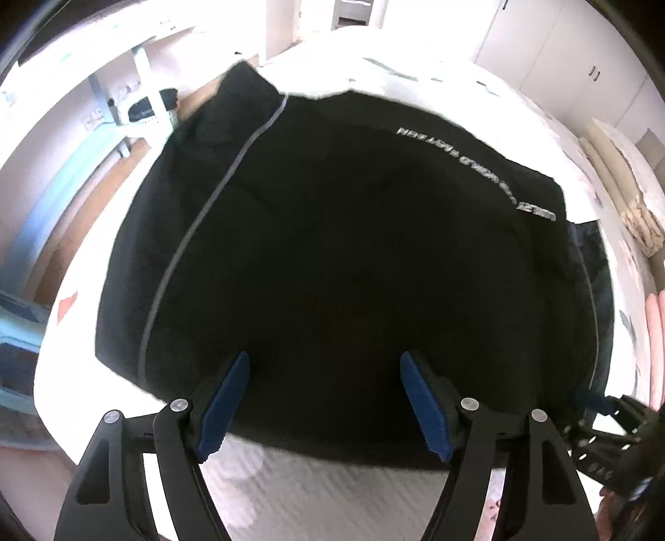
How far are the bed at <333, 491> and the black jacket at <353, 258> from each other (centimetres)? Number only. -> 15.9
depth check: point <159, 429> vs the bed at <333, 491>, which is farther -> bed at <333, 491>
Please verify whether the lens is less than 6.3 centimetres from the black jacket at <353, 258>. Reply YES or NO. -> NO
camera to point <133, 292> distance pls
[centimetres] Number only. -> 12.8
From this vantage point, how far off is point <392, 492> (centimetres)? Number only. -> 12.6
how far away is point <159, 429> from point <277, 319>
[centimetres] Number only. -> 8.5
